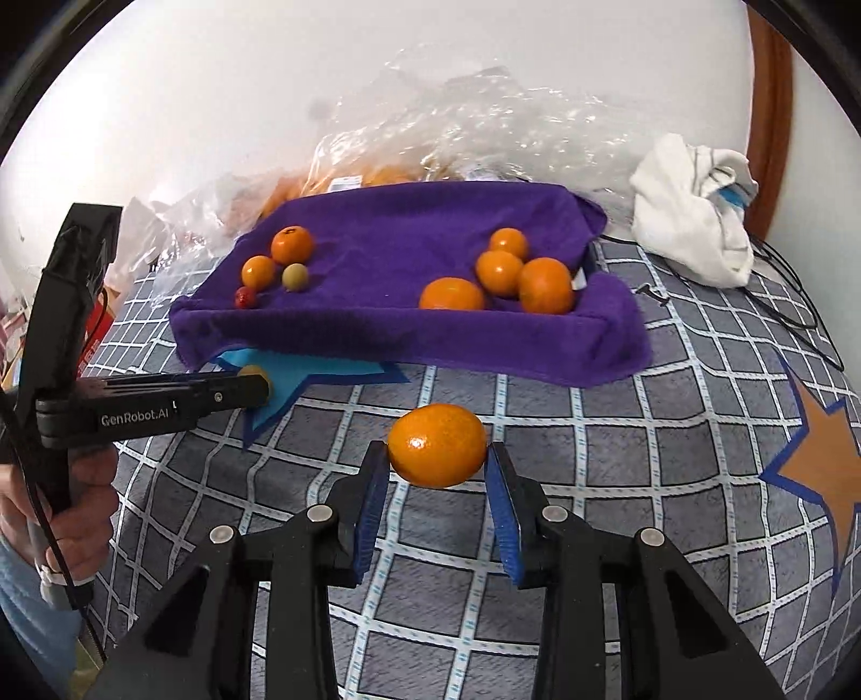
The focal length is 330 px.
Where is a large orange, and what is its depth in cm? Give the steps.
Position in the image: (437, 446)
Endpoints: (388, 449), (486, 443)
Apparent size = sqrt((486 - 388)^2 + (449 - 443)^2) = 98 px
Actual size: about 3.4 cm
Depth = focal length * actual size / apparent size = 330 * 3.4 / 98 = 11.4 cm
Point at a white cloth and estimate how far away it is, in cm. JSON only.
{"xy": [694, 193], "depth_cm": 19.6}
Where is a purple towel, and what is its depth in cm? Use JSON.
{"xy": [383, 242], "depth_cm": 29.8}
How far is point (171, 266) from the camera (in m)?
0.335
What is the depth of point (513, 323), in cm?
17.0
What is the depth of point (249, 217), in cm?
35.5
